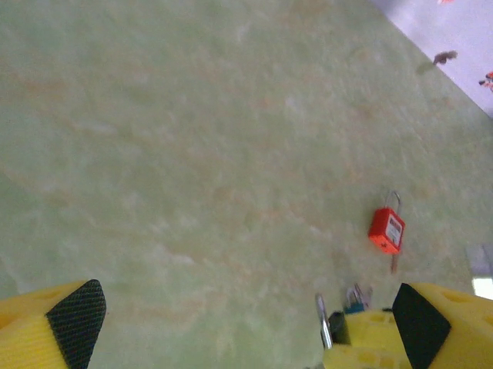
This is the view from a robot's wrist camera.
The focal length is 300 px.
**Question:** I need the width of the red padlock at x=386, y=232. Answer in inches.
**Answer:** about 1.7 inches

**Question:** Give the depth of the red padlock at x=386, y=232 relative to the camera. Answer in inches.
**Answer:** about 14.5 inches

